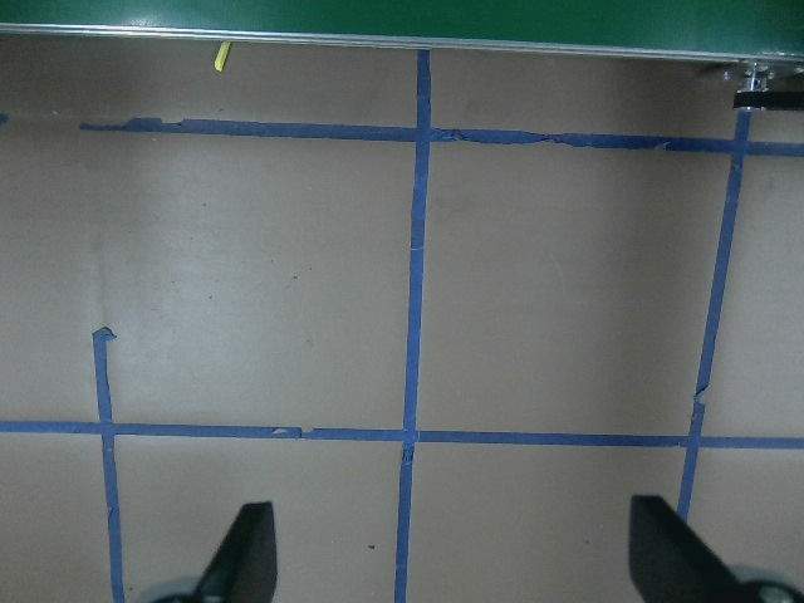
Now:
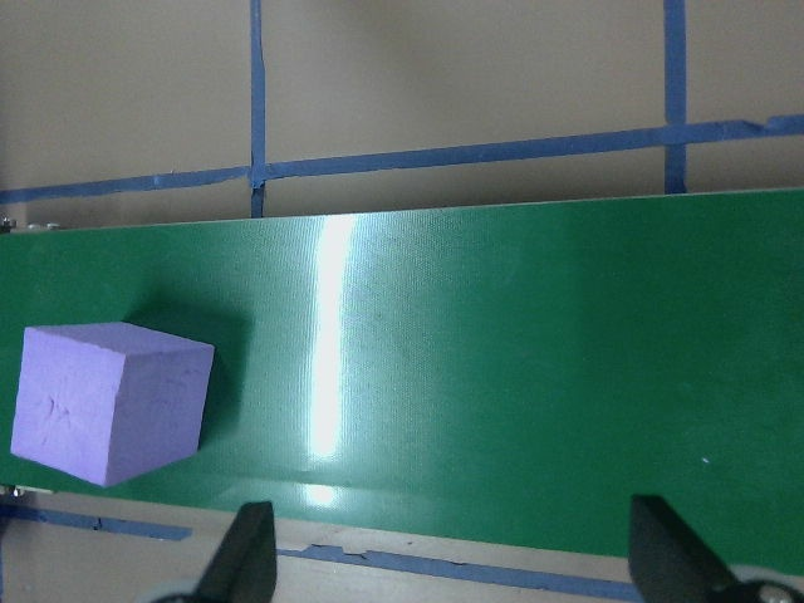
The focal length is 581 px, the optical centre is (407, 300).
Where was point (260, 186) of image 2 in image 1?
out of view
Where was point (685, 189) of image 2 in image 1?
out of view
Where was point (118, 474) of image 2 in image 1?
out of view
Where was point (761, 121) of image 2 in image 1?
out of view
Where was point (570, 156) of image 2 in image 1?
out of view
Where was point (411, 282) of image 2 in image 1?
out of view
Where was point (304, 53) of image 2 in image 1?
out of view
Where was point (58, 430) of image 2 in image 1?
out of view
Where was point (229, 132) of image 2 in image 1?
out of view
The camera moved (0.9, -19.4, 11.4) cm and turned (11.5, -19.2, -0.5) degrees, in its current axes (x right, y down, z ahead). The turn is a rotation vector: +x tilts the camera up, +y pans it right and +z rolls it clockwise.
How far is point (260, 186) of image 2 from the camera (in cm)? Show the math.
Same point in image 1: out of view, so can't triangulate
Depth: about 37.6 cm
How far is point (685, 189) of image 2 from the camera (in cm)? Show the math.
Same point in image 1: out of view, so can't triangulate
Depth: about 29.9 cm
